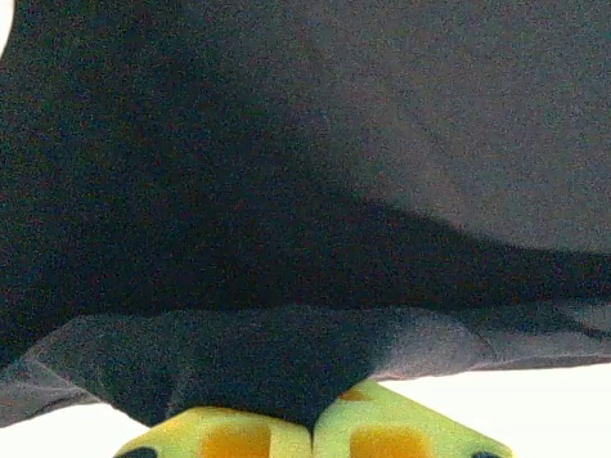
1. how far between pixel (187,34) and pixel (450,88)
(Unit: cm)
17.9 cm
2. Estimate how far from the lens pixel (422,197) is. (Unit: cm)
33.1 cm
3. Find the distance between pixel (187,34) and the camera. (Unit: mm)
253 mm
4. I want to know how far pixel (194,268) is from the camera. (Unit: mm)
266 mm
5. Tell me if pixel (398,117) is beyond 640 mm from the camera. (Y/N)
N
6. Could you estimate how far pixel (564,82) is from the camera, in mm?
384 mm
